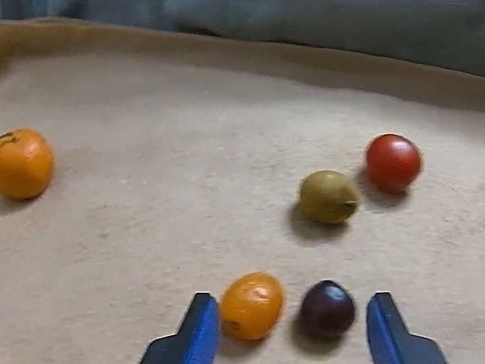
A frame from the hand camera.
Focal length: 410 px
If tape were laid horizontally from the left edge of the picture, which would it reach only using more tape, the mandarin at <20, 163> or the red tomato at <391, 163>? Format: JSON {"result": "the red tomato"}
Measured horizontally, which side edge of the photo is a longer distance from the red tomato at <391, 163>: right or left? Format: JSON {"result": "left"}
